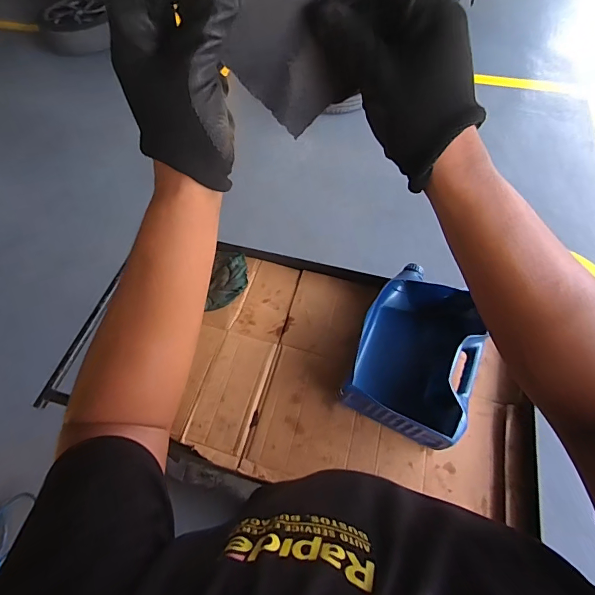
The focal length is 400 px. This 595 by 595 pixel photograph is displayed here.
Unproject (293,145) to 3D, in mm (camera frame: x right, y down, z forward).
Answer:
(-26, -759, 1933)

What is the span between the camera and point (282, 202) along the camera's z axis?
6.900 ft

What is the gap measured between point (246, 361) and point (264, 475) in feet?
0.696

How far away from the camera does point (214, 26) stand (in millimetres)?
227

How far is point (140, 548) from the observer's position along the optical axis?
24.3 cm

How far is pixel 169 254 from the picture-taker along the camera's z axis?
0.955ft

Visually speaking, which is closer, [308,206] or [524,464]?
[524,464]

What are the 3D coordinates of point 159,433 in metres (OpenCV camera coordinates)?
(-0.120, 0.115, 0.360)

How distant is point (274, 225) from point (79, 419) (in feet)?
6.359

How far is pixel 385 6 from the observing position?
0.778 feet

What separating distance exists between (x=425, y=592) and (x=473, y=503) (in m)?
0.560

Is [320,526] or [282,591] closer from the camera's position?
[282,591]

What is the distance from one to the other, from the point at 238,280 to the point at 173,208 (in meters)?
0.644

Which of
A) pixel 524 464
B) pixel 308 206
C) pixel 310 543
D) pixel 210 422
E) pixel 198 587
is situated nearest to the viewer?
pixel 198 587

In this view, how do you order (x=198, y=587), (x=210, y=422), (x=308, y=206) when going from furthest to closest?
(x=308, y=206)
(x=210, y=422)
(x=198, y=587)

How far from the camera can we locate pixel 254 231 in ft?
7.300

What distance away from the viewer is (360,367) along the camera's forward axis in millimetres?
808

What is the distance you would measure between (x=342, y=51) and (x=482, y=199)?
0.434 ft

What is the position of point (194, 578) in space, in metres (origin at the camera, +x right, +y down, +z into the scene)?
(-0.055, 0.145, 0.226)

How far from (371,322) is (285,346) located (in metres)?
0.186

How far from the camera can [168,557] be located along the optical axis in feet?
0.794

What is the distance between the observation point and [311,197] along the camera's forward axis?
2.072 metres

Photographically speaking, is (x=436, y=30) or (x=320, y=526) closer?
(x=436, y=30)
